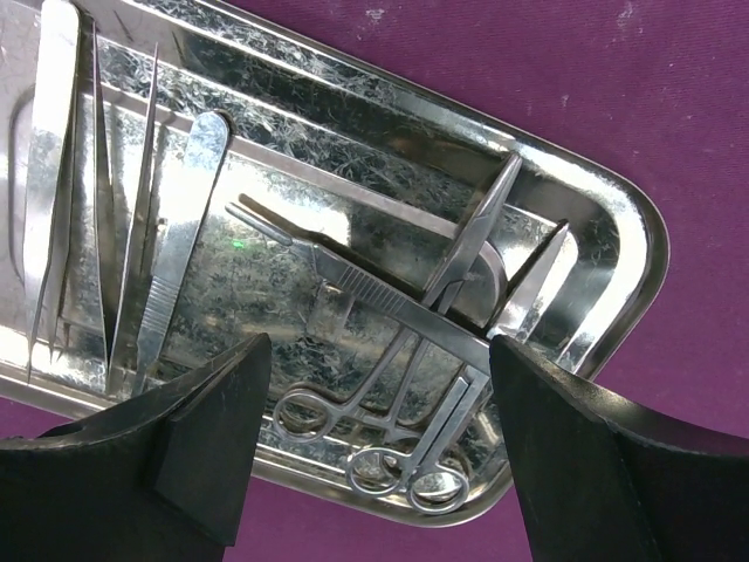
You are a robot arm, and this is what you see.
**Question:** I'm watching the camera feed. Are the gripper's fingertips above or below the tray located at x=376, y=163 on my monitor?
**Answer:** below

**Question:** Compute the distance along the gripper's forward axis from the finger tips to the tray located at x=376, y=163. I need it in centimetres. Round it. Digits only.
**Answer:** 4

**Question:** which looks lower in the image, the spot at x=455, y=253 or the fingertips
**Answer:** the fingertips

